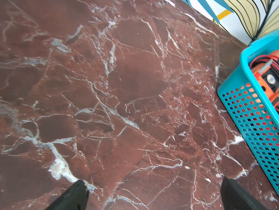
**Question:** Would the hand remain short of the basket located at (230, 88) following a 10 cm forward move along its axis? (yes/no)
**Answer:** yes

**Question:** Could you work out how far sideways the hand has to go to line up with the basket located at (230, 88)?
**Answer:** right by 6.3 in

